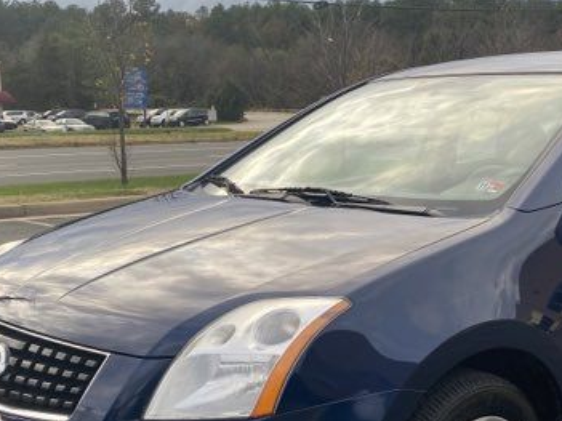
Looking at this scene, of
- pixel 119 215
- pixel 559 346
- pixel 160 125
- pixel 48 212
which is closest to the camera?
pixel 559 346

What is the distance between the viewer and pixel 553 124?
315 cm

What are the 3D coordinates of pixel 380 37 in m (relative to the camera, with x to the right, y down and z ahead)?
(3.69, -6.36, 35.14)

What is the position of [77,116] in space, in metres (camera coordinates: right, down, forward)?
(-16.90, -7.83, 82.18)

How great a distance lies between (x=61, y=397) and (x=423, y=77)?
7.35 feet

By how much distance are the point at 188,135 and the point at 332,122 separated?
3900cm

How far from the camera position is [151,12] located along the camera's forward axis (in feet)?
63.9

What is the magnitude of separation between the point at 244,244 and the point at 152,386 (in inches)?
25.9

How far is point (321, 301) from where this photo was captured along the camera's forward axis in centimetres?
237

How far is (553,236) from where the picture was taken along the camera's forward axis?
9.12 feet

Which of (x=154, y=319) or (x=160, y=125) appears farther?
(x=160, y=125)

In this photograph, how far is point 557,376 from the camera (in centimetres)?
271

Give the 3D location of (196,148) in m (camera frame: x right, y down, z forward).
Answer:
(-2.85, -2.11, 32.98)

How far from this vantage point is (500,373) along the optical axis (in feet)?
8.77

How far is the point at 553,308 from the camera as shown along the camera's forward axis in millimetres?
2707

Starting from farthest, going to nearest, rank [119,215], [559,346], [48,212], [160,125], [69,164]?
1. [160,125]
2. [69,164]
3. [48,212]
4. [119,215]
5. [559,346]

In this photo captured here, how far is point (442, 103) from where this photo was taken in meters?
3.63

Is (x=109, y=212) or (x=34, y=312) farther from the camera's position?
(x=109, y=212)

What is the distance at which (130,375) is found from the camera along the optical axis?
230 centimetres

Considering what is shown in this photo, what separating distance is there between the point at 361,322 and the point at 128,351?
0.57 meters

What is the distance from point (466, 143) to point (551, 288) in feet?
2.48

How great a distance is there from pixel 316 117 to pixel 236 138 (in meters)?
36.3

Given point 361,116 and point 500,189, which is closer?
point 500,189
